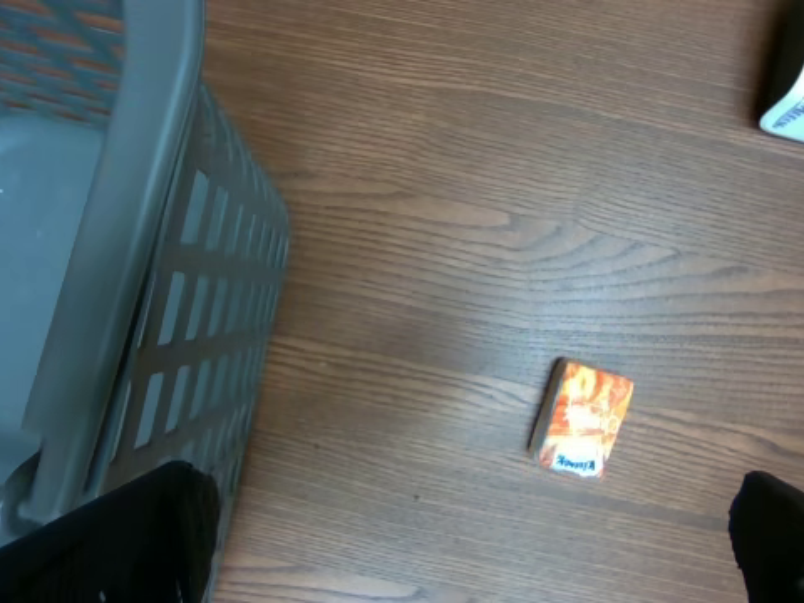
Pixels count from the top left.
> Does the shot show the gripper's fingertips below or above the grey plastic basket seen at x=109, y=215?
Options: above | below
below
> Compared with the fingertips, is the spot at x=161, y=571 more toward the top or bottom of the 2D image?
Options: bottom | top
bottom
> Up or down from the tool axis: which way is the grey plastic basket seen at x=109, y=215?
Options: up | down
up
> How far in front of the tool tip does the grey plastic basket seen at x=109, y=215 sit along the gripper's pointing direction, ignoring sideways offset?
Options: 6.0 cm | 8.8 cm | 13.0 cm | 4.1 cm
4.1 cm
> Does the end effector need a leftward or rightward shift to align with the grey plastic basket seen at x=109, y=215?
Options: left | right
left
